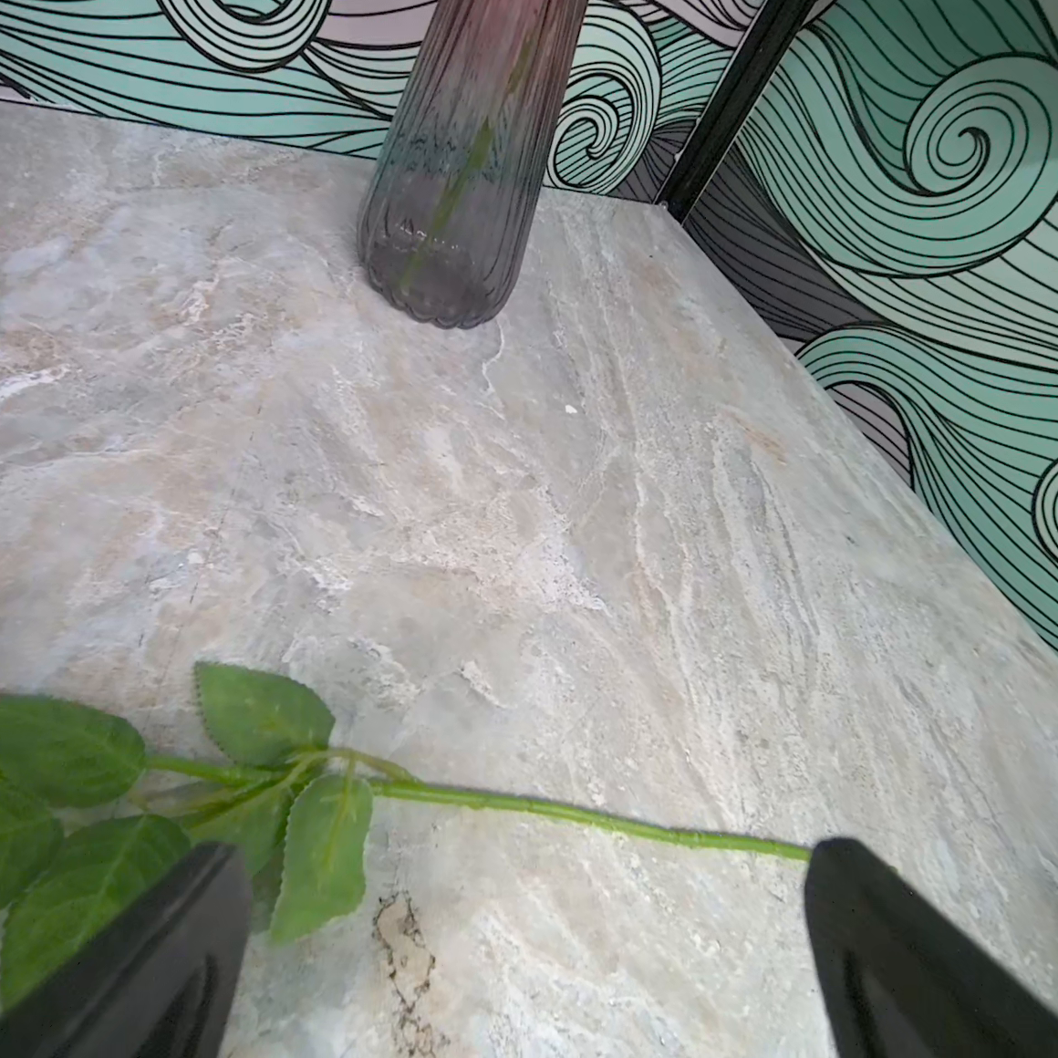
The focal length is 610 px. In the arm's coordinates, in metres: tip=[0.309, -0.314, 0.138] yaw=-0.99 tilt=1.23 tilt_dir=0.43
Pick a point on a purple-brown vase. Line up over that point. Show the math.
Purple-brown vase: at (458, 172)
Going straight down, the gripper lands at: (357, 988)
Offset right in the image ≈ -0.023 m (measured in the arm's xy plane; from this camera angle, the point appears right of the landing spot)
Offset up in the image ≈ 0.330 m
Image right, in the arm's axes = (cos(yaw), sin(yaw)) = (cos(-0.99), sin(-0.99)) = (0.549, -0.836)
Image up, in the arm's axes = (-sin(yaw), cos(yaw)) = (0.836, 0.549)
Move = offset right * image right + offset up * image up = -0.023 * (0.549, -0.836) + 0.330 * (0.836, 0.549) = (0.263, 0.200) m
Goal = tip + move = (0.309, -0.314) + (0.263, 0.200) = (0.572, -0.114) m
Distance to move = sqrt(0.263^2 + 0.200^2) = 0.330 m
Lined up already (within 0.02 m)? 0.330 >= 0.02, so no
